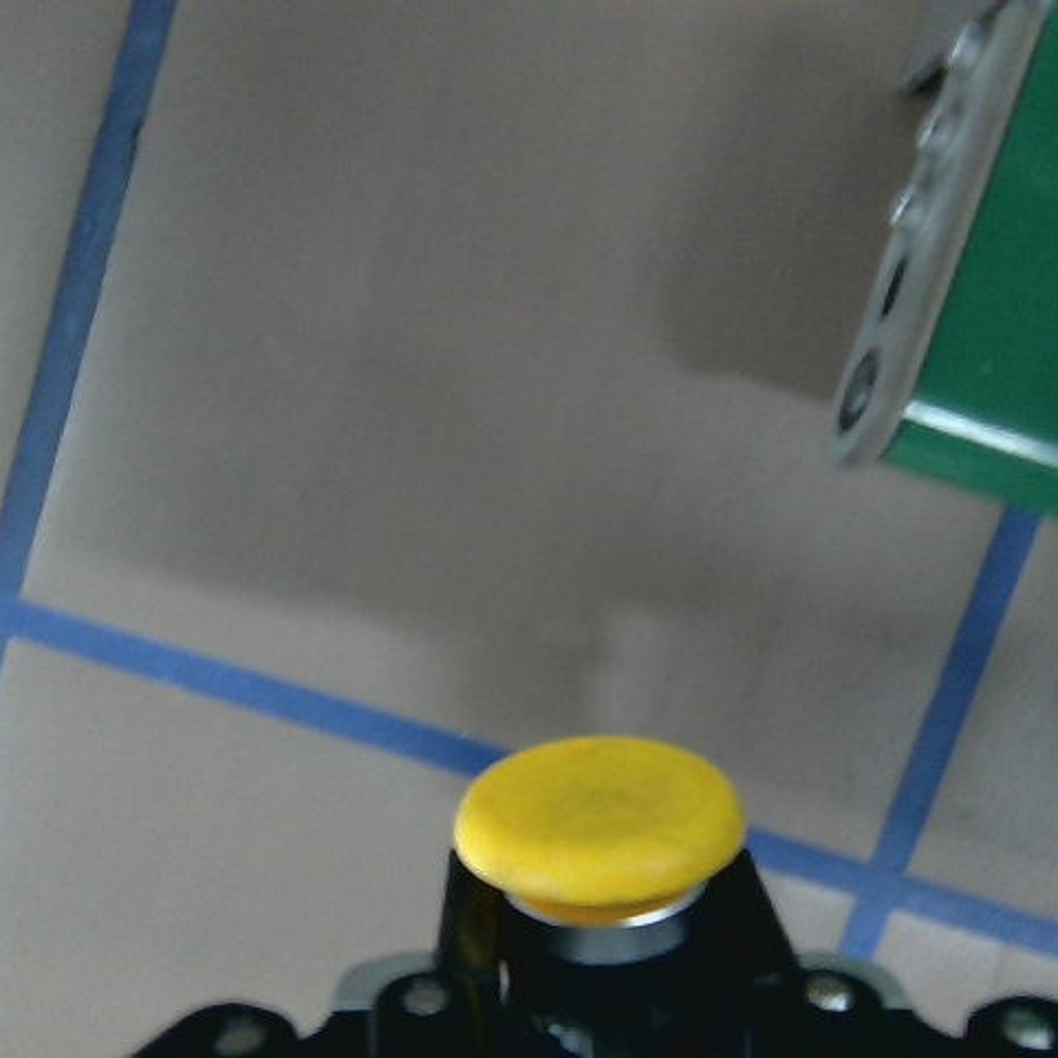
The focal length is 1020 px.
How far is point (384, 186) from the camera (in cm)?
24.5
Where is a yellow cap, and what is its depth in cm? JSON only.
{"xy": [600, 827], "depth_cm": 14.6}
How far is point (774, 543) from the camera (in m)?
0.26
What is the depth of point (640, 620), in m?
0.26
